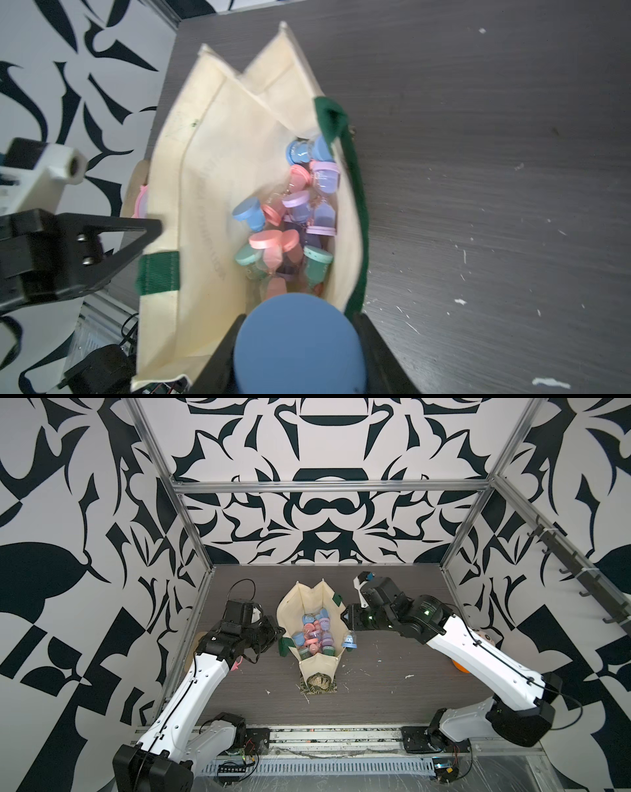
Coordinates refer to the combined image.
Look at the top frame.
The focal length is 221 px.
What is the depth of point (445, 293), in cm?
30.9
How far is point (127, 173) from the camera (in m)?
0.606
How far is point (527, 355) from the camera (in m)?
0.270
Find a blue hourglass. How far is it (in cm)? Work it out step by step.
Pixel: (297, 358)
Opposite edges: (235, 344), (360, 344)
Size in pixels = 360 - 235 = 125 px
Physical size ≈ 4.1 cm
Distance from the camera = focal length · physical size / size in pixels = 221 · 4.1 / 125 = 7.2 cm
